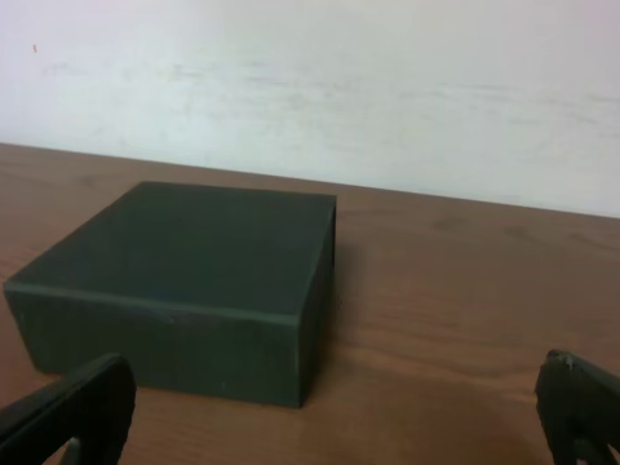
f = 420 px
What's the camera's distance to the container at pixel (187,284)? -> Roughly 28.4cm
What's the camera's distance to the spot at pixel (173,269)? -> Roughly 30.0cm
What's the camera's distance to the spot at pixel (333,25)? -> Roughly 55.2cm
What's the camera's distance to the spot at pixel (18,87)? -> Roughly 76.5cm
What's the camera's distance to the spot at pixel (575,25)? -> Roughly 46.9cm
